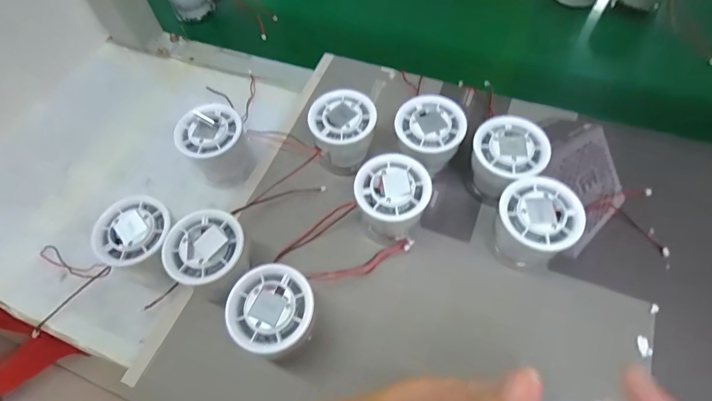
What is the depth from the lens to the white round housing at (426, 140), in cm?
34.8
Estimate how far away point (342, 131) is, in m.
0.330
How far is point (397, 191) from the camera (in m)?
0.298
